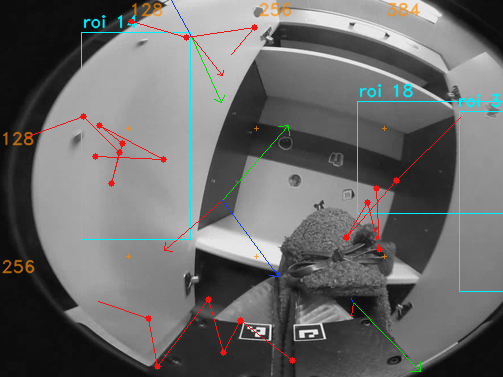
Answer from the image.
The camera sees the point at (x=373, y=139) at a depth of 465mm.
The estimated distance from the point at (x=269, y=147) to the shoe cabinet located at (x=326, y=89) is 255mm.
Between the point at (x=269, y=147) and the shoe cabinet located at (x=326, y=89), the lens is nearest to the shoe cabinet located at (x=326, y=89).
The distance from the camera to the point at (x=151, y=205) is 177mm.
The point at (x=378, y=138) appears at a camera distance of 460mm.
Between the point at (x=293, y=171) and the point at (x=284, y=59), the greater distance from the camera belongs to the point at (x=293, y=171).
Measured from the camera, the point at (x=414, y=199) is 322mm away.
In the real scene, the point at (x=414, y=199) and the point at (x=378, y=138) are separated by 261mm, point to point.
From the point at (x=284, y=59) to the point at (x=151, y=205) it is 403mm.
